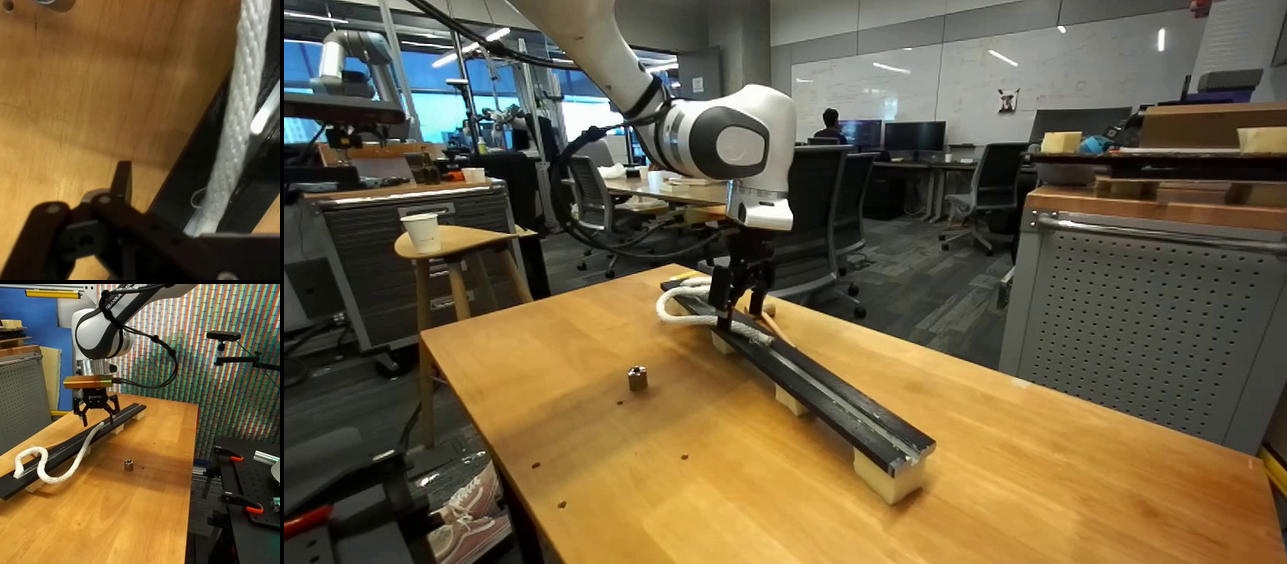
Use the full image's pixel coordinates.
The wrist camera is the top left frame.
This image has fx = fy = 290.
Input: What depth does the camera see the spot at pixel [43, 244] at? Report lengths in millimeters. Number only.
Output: 90
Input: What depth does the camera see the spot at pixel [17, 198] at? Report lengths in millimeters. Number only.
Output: 279
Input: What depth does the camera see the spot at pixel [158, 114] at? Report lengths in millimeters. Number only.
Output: 240
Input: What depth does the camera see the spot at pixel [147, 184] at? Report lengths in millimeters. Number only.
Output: 256
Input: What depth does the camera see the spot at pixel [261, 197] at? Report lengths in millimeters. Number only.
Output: 182
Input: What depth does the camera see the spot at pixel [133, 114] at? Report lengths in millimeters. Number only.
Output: 243
